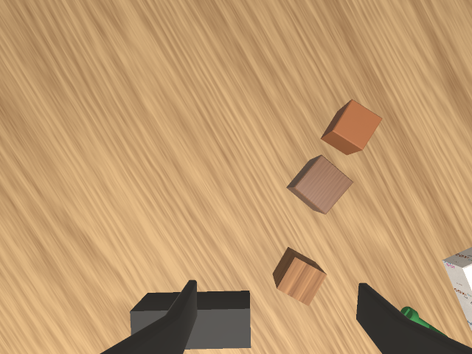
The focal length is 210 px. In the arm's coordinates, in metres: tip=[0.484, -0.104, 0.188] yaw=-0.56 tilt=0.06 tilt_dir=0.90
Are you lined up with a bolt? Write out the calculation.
Bolt: at (415, 318)
Going straight down, the gripper lands at: (263, 249)
Error right in the image ~ 0.150 m
Error up in the image ~ -0.062 m
Image right, in the arm's axes = (cos(yaw), sin(yaw)) = (cos(-0.56), sin(-0.56)) = (0.847, -0.531)
Image up, in the arm's axes = (-sin(yaw), cos(yaw)) = (0.531, 0.847)
Move = error right * image right + error up * image up = 0.150 * (0.847, -0.531) + (-0.062) * (0.531, 0.847) = (0.094, -0.132) m
New position = tip + move = (0.484, -0.104) + (0.094, -0.132) = (0.578, -0.236) m
Distance to move = sqrt(0.094**2 + (-0.132)**2) = 0.162 m
Lined up (within 0.02 m)? 0.162 >= 0.02, so no
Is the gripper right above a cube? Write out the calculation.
Cube: at (298, 276)
Going straight down, the gripper lands at: (263, 249)
Error right in the image ~ 0.028 m
Error up in the image ~ -0.015 m
Image right, in the arm's axes = (cos(yaw), sin(yaw)) = (cos(-0.56), sin(-0.56)) = (0.847, -0.531)
Image up, in the arm's axes = (-sin(yaw), cos(yaw)) = (0.531, 0.847)
Move = error right * image right + error up * image up = 0.028 * (0.847, -0.531) + (-0.015) * (0.531, 0.847) = (0.016, -0.028) m
New position = tip + move = (0.484, -0.104) + (0.016, -0.028) = (0.500, -0.132) m
Distance to move = sqrt(0.016**2 + (-0.028)**2) = 0.032 m
Lined up (within 0.02 m)? 0.032 >= 0.02, so no
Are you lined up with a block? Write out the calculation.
Block: at (212, 321)
Going straight down, the gripper lands at: (263, 249)
Error right in the image ~ -0.048 m
Error up in the image ~ -0.057 m
Image right, in the arm's axes = (cos(yaw), sin(yaw)) = (cos(-0.56), sin(-0.56)) = (0.847, -0.531)
Image up, in the arm's axes = (-sin(yaw), cos(yaw)) = (0.531, 0.847)
Move = error right * image right + error up * image up = -0.048 * (0.847, -0.531) + (-0.057) * (0.531, 0.847) = (-0.071, -0.023) m
New position = tip + move = (0.484, -0.104) + (-0.071, -0.023) = (0.413, -0.127) m
Distance to move = sqrt((-0.071)**2 + (-0.023)**2) = 0.075 m
Lined up (within 0.02 m)? 0.075 >= 0.02, so no
